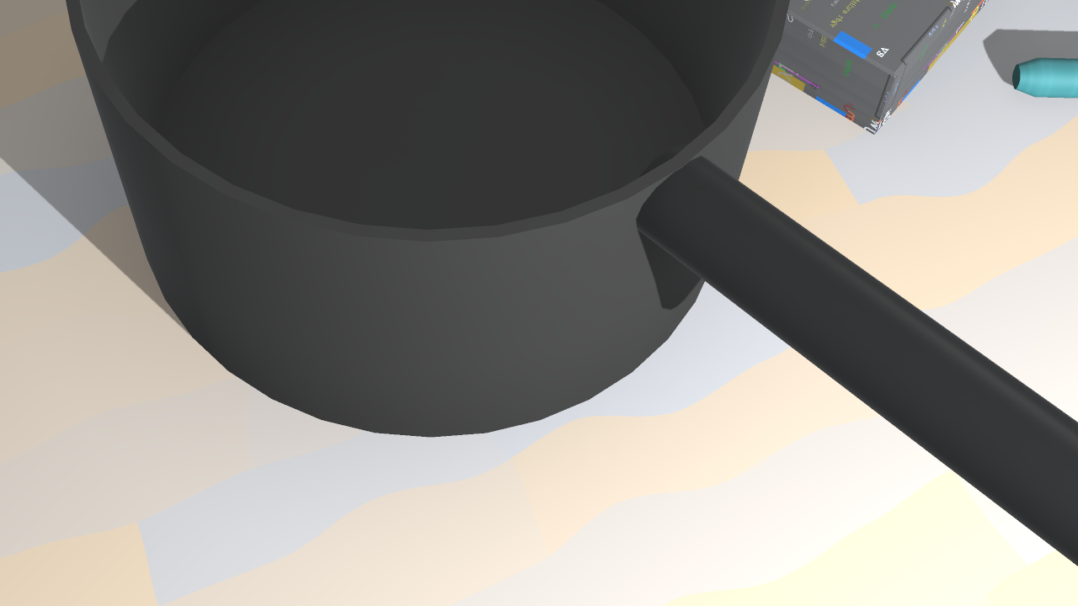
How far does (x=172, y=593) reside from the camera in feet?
1.340

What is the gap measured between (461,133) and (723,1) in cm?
8.3

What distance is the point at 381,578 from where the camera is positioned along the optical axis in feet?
1.355

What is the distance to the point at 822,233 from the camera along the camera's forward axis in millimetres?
473

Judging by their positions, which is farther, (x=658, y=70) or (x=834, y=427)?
(x=658, y=70)

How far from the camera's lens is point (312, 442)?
0.431 meters

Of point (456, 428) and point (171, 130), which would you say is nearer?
point (456, 428)

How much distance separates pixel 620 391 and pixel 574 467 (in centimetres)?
2.5

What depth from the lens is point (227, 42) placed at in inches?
19.42

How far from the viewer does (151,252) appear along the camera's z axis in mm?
430

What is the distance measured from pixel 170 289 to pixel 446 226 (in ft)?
0.253

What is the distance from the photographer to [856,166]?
48.6 cm

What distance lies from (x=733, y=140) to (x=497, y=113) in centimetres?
11.6

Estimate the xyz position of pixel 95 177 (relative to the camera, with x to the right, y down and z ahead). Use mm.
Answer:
(-124, -35, 471)

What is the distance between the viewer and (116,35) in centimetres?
43.0

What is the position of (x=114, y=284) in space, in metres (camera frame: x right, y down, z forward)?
(-0.114, -0.005, 0.453)

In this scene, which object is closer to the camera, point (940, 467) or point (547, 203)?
point (940, 467)

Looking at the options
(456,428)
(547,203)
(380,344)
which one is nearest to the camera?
(380,344)

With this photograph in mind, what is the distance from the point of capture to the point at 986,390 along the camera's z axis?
322mm

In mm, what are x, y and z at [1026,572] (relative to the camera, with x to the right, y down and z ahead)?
(122, 68, 422)

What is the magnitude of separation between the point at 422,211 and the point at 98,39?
102mm

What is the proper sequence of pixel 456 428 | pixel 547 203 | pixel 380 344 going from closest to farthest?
1. pixel 380 344
2. pixel 456 428
3. pixel 547 203

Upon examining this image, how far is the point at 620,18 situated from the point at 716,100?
51mm
